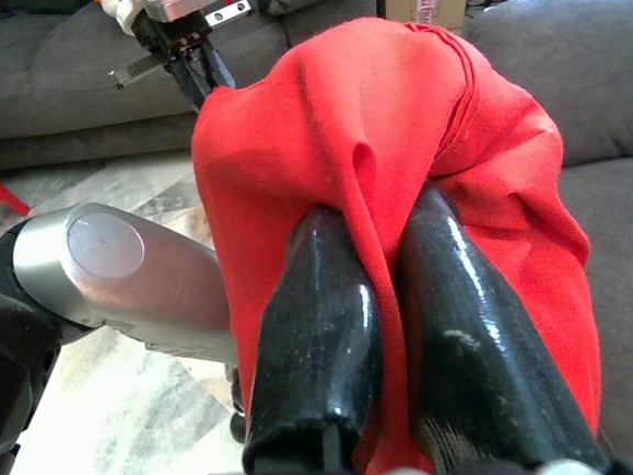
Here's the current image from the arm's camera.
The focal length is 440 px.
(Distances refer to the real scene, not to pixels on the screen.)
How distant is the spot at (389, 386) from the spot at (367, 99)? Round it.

Somewhere around 5 centimeters.

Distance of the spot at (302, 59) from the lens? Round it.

The spot at (302, 59) sits about 8 centimeters away.

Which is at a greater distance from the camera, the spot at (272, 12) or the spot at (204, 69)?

The more distant is the spot at (272, 12).

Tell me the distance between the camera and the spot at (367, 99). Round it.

I'd say 8 centimeters.

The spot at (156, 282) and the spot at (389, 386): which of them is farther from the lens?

The spot at (156, 282), it's more distant.

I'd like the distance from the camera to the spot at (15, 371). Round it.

That's 24 centimeters.

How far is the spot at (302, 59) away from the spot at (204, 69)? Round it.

I'd say 27 centimeters.

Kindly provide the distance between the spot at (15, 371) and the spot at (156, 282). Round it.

Looks like 9 centimeters.

